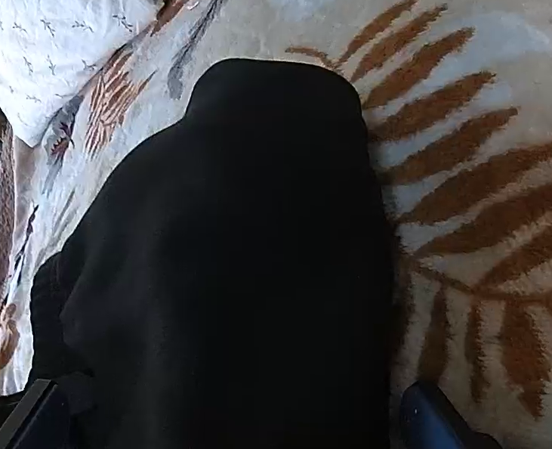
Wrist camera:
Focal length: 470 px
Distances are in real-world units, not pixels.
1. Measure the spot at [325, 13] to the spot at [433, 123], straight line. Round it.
about 9 cm
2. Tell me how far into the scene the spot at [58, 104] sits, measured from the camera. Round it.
about 53 cm
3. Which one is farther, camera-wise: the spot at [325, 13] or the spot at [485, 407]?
the spot at [325, 13]
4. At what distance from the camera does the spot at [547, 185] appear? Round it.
about 10 cm
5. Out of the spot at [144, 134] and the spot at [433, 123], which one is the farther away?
the spot at [144, 134]
